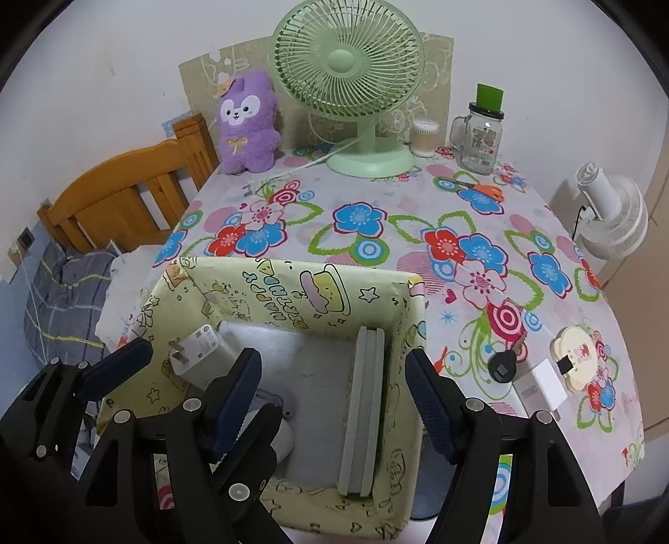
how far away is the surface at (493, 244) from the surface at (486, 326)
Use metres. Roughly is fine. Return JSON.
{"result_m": 0.14}

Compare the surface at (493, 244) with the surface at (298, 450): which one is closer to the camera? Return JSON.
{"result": "surface at (298, 450)"}

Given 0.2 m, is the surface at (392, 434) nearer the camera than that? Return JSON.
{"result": true}

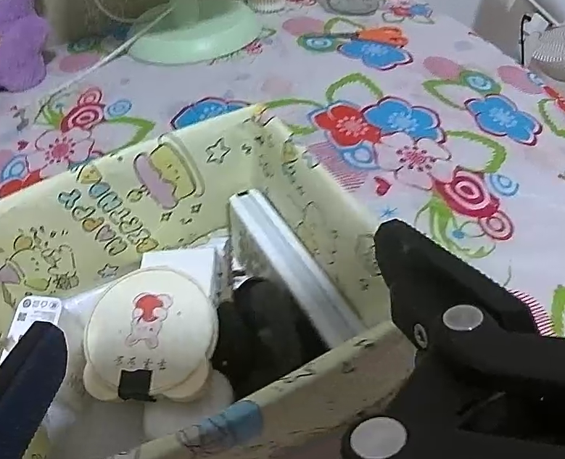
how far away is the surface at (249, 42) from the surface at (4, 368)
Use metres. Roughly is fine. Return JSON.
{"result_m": 0.49}

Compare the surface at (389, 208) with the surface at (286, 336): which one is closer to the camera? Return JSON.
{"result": "surface at (286, 336)"}

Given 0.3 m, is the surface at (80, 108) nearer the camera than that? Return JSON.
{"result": false}

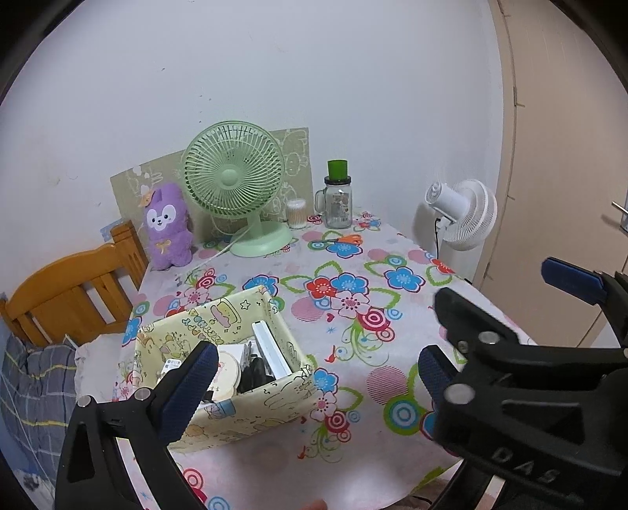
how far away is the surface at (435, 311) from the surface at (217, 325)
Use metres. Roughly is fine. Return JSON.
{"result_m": 0.29}

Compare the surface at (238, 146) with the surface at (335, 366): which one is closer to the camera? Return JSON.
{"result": "surface at (335, 366)"}

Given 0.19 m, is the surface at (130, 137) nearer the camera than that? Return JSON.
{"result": false}

